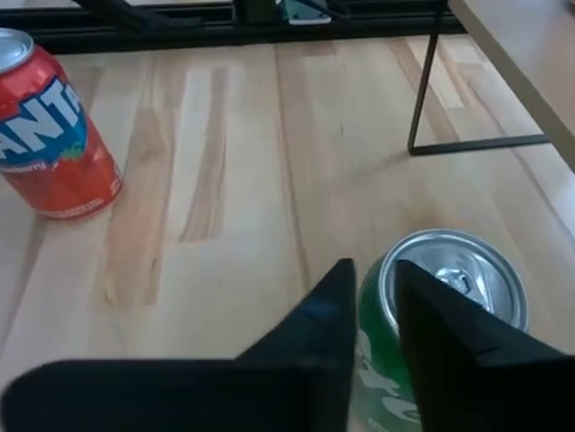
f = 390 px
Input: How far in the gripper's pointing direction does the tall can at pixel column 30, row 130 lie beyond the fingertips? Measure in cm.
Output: ~13.5 cm.
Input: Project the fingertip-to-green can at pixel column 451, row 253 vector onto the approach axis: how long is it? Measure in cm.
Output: ~3.3 cm.
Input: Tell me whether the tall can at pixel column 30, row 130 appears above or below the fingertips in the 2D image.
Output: Above.
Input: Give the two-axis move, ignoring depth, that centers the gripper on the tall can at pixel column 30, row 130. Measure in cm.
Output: Left by 19.8 cm, up by 2.1 cm.
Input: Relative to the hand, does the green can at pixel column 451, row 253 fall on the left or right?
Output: Right.
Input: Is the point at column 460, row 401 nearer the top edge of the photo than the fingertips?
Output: No.
